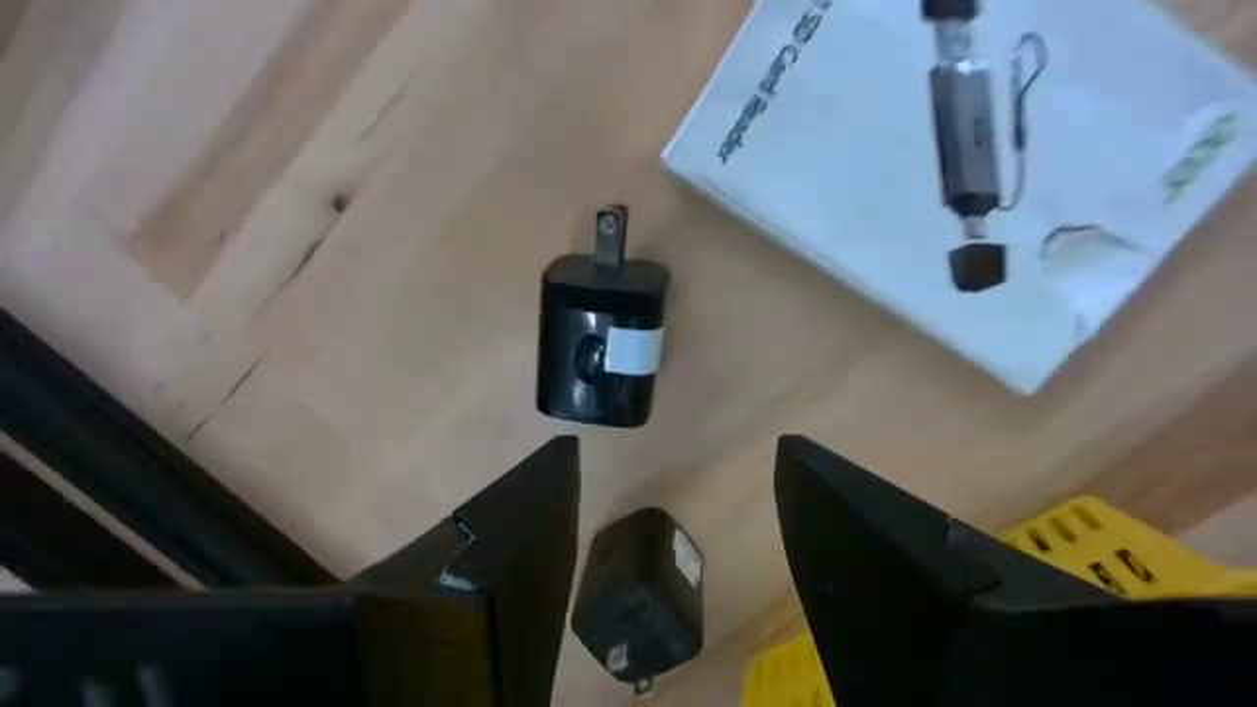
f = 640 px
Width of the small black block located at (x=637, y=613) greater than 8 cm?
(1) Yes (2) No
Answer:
(2) No
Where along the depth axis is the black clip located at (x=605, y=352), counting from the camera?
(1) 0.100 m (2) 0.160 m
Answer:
(2) 0.160 m
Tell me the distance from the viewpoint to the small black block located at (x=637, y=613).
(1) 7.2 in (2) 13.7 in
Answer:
(1) 7.2 in
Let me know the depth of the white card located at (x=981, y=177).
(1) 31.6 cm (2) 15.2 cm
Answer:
(2) 15.2 cm
